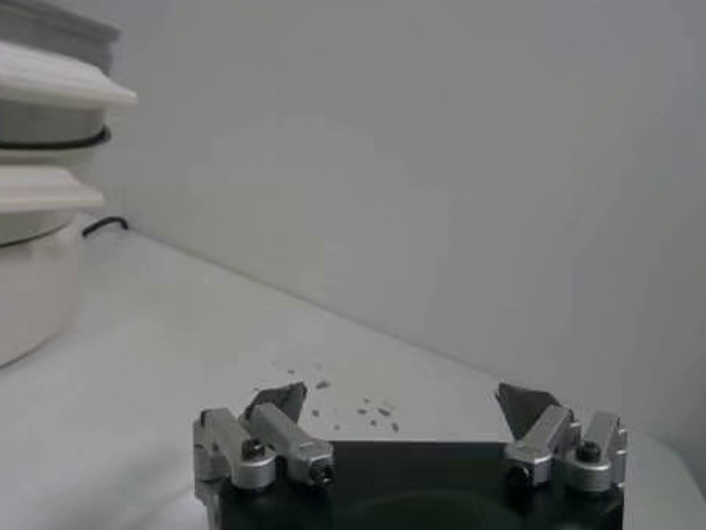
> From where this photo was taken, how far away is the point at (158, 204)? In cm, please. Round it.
roughly 62 cm
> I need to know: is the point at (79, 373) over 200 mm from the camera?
yes
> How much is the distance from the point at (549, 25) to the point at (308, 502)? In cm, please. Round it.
roughly 46 cm
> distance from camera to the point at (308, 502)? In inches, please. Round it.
roughly 5 in
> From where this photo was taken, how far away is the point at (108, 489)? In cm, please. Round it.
roughly 27 cm
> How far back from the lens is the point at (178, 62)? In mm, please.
roughly 575 mm
